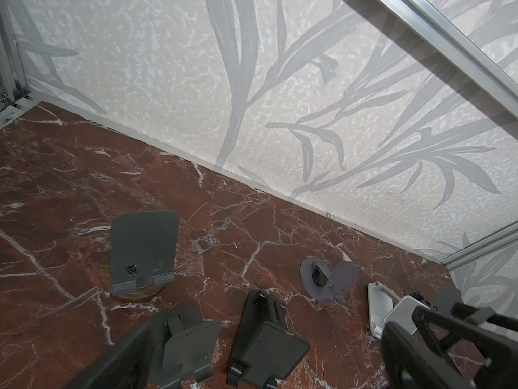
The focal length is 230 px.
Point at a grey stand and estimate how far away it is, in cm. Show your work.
Location: (327, 286)
Opposite edges: (301, 278), (352, 283)
Span in the image = √((352 - 301)² + (283 - 278)²) = 51 px
True span ≈ 9.4 cm
Depth = focal length × true span / span in the image = 230 × 9.4 / 51 = 42.4 cm
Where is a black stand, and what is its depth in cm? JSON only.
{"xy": [269, 351], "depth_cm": 28.0}
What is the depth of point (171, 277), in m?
0.307
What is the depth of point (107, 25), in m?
0.368
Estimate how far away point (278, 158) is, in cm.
53.6
